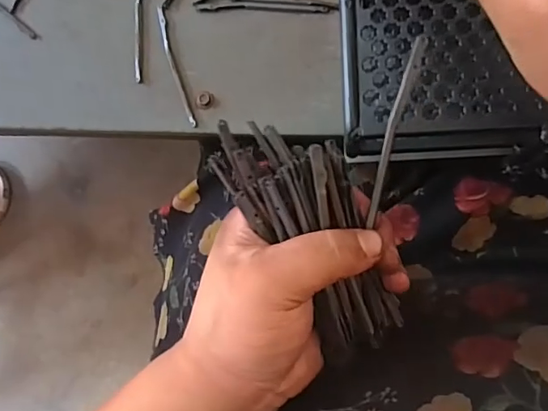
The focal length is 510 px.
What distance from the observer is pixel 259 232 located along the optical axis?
234 millimetres

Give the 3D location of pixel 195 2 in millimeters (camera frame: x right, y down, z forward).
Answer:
(-59, -152, 379)

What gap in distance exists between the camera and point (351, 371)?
0.263 metres

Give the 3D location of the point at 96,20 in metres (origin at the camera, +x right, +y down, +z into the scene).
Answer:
(-0.135, -0.141, 0.389)

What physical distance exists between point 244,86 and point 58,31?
15.7 centimetres

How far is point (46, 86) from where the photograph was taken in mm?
388

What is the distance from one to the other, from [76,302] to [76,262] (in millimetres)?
71

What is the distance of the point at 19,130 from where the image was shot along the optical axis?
1.276ft

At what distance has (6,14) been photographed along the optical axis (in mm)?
399

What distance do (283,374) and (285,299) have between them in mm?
48

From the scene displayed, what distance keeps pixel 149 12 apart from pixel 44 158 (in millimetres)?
647

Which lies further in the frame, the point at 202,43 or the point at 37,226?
the point at 37,226

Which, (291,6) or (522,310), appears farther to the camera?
(291,6)

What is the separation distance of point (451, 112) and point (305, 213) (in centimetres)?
9.5

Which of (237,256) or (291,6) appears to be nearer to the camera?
(237,256)

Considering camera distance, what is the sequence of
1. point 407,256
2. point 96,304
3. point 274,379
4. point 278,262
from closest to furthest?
point 278,262
point 274,379
point 407,256
point 96,304

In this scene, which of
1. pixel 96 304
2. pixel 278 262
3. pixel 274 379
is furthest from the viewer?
pixel 96 304

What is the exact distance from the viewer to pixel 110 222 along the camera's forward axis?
91.8 cm

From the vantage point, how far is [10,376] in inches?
36.16

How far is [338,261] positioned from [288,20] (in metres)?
0.216

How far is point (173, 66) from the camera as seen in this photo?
0.376m

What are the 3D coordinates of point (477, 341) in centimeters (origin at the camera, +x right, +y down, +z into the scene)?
(10.6, 7.0, 26.0)

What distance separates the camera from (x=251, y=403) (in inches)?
9.43
